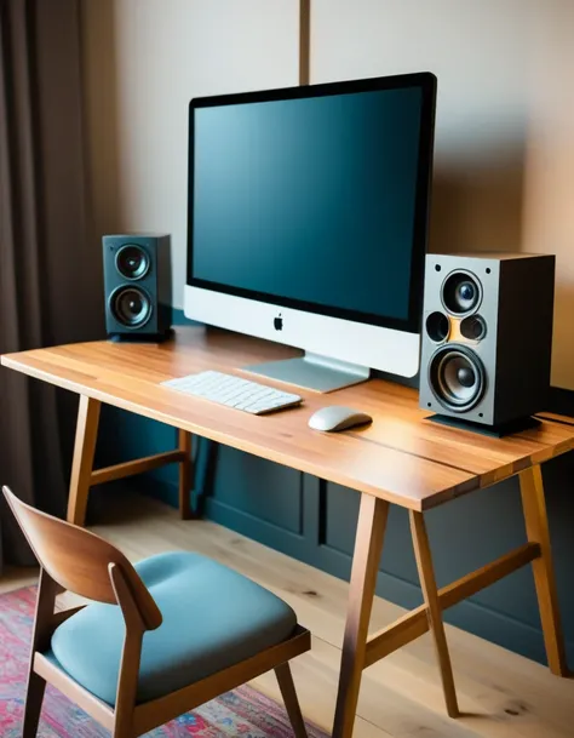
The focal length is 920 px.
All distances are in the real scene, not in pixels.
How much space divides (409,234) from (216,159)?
0.65 metres

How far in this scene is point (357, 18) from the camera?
2193 mm

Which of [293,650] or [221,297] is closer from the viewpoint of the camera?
[293,650]

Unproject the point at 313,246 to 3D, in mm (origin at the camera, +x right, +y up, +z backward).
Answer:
(57, 267, -2010)

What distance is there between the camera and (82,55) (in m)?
2.94

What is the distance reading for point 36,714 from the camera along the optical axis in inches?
64.6

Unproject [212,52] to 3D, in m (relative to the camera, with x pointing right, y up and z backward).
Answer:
(-0.21, 0.89, -2.59)

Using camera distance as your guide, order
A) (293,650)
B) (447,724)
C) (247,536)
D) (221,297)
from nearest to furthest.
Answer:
(293,650), (447,724), (221,297), (247,536)

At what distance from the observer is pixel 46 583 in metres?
1.52

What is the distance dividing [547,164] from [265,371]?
76 cm

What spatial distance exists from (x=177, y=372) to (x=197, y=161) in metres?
0.56

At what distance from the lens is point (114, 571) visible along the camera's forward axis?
122cm

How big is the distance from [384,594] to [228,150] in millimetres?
1207

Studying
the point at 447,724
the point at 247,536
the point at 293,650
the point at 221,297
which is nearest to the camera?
the point at 293,650

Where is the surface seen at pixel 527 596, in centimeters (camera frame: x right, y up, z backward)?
(55, -52, -212)

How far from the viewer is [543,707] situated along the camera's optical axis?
6.44 feet

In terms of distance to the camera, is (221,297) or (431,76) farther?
(221,297)

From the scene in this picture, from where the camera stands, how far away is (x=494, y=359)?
1633 mm

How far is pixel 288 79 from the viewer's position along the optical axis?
237 cm

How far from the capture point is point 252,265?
2174 mm

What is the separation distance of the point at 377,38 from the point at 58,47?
3.63ft

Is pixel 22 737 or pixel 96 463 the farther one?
pixel 96 463

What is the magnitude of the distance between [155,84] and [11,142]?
0.47 m
